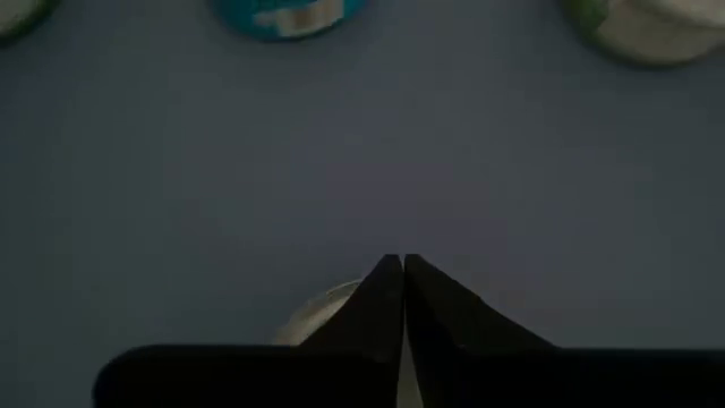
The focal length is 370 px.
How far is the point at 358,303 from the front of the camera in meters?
0.073

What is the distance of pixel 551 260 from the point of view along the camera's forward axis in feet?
0.510

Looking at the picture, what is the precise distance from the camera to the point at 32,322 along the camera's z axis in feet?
0.468

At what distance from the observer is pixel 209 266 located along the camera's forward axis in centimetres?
15.0

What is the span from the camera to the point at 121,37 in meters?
0.174

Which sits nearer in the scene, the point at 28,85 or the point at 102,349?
the point at 102,349

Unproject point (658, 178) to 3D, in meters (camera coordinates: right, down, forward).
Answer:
(0.133, -0.013, 0.166)

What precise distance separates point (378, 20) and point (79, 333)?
18.8 centimetres

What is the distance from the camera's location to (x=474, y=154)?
0.166 metres

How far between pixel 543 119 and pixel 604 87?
0.121 ft

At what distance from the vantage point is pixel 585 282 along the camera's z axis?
0.154 metres

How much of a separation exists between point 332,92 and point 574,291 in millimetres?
137

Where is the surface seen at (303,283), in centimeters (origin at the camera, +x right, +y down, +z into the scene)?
(-2.6, 3.1, 15.0)

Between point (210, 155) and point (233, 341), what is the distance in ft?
0.260

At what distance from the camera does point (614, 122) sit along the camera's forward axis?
6.76 inches

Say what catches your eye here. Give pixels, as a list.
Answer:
- tin (318,312)
